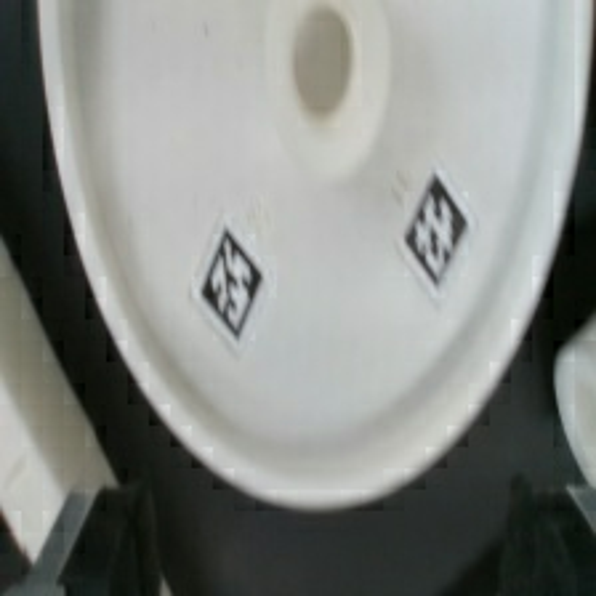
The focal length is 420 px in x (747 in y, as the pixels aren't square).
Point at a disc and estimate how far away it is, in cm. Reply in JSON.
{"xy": [317, 238], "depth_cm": 17.8}
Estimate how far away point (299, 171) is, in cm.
17.3
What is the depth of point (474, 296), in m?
0.185
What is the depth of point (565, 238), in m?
0.187
